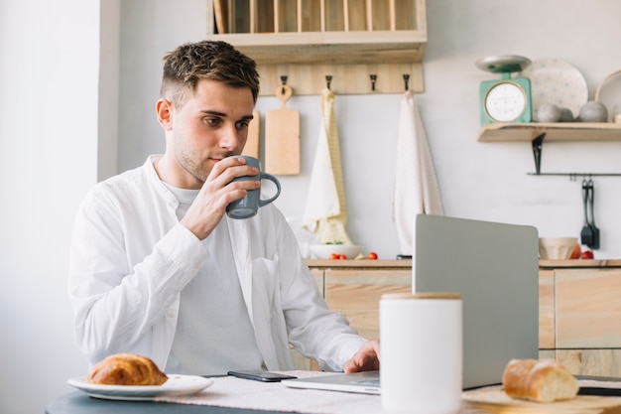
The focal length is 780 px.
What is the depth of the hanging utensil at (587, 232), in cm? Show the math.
Endpoints: (587, 179), (586, 246)
Real span ≈ 27.9 cm
Span in pixels = √((587 - 586)² + (246 - 179)²) = 67 px
Depth = focal length · real span / span in pixels = 780 · 27.9 / 67 = 324.8 cm
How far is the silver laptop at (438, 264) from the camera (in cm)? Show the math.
Endpoints: (311, 266), (538, 266)
Real span ≈ 32.2 cm
Span in pixels = 538 - 311 = 227 px
Depth = focal length · real span / span in pixels = 780 · 32.2 / 227 = 110.6 cm
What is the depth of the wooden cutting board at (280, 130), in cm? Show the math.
Endpoints: (283, 84), (282, 175)
Real span ≈ 39.8 cm
Span in pixels = √((283 - 282)² + (175 - 84)²) = 91 px
Depth = focal length · real span / span in pixels = 780 · 39.8 / 91 = 341.1 cm
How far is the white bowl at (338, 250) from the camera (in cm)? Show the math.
Endpoints: (310, 251), (360, 251)
Real span ≈ 19.8 cm
Span in pixels = 360 - 310 = 50 px
Depth = focal length · real span / span in pixels = 780 · 19.8 / 50 = 308.9 cm
